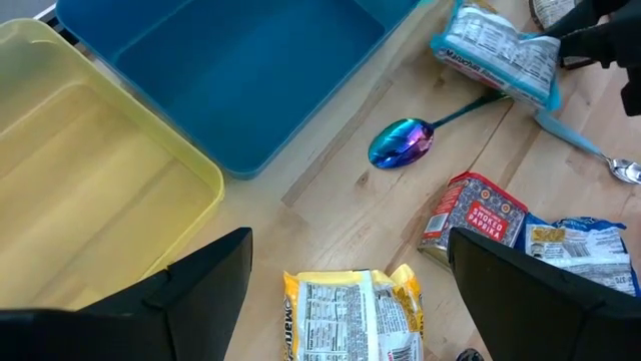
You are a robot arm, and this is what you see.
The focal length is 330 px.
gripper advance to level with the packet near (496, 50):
25.0 centimetres.
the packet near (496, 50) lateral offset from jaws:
16.1 centimetres to the right.
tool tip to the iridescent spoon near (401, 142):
22.1 centimetres.
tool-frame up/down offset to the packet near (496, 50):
7.1 centimetres up.
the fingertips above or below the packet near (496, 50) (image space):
Below.
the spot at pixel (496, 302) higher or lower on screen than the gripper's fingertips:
Lower.
